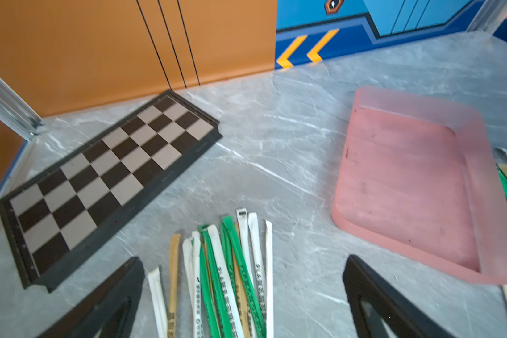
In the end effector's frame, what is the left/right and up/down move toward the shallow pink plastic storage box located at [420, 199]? Right by 25.5 cm and down by 10.9 cm.
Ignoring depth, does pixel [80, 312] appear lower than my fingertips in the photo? Yes.
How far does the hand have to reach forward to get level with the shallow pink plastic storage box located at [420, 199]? 17.6 cm.
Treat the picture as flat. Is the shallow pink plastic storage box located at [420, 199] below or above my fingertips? Above.
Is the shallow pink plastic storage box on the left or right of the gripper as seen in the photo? Right.
